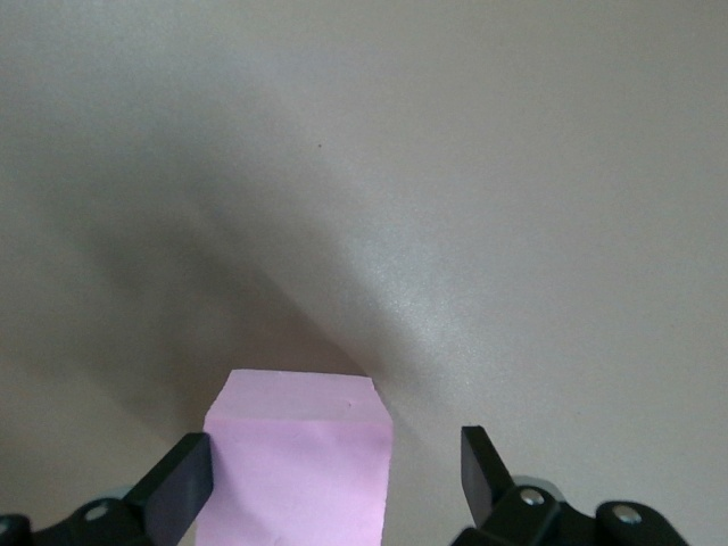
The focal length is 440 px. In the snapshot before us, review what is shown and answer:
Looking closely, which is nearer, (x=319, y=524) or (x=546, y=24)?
(x=319, y=524)

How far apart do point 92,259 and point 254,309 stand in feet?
0.233

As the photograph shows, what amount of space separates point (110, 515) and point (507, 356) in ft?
0.554

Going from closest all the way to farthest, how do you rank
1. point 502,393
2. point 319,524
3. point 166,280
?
point 319,524
point 166,280
point 502,393

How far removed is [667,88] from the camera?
0.696 ft

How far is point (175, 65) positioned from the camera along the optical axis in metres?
0.185

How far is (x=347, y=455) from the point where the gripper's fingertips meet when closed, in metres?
0.016

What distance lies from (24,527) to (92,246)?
0.120 meters

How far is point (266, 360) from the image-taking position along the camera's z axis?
0.198m

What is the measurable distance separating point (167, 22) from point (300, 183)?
8.6 centimetres

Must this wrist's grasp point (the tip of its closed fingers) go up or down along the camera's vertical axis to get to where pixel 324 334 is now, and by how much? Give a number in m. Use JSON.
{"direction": "up", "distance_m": 0.032}

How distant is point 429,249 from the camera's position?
203mm

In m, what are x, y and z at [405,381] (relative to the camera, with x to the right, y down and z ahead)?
(0.018, 0.050, 0.206)

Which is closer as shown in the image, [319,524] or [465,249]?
[319,524]

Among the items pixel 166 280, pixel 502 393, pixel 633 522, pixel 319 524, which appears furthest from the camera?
pixel 502 393

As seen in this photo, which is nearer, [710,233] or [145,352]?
[145,352]

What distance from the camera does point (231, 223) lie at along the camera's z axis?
0.192 m

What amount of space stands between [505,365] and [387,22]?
16.7cm

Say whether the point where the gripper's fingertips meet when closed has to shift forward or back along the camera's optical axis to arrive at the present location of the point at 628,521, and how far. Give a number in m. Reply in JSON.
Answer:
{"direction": "back", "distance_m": 0.070}

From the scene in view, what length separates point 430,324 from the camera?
20.5cm

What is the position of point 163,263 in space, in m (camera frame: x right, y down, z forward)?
(-0.088, -0.005, 0.190)

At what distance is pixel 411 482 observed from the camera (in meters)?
0.209

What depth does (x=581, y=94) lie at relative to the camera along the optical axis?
20.7 centimetres

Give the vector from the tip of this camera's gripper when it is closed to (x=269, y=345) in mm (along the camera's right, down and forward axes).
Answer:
(-33, -28, 34)

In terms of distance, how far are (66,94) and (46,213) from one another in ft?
0.163

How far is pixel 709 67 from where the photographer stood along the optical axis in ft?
0.703

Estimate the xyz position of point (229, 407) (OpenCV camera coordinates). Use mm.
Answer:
(-47, 46, 151)
